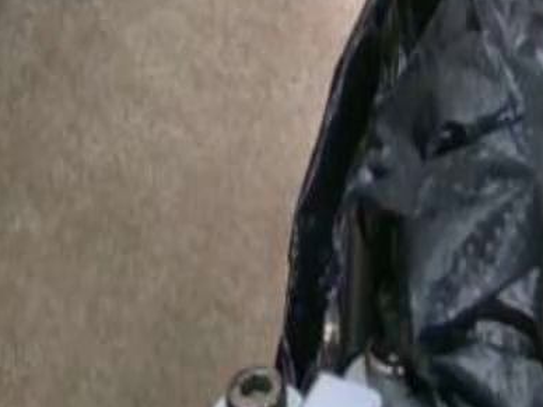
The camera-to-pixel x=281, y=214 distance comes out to 53.7 centimetres.
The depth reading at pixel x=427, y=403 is 9.4 centimetres.
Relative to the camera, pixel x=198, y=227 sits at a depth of 51.6 centimetres.
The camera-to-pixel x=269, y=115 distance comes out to 56.4 centimetres.
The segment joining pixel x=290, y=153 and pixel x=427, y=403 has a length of 46.6 centimetres.
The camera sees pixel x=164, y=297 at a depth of 49.3 centimetres.
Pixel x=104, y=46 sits 54.2 centimetres from the camera.
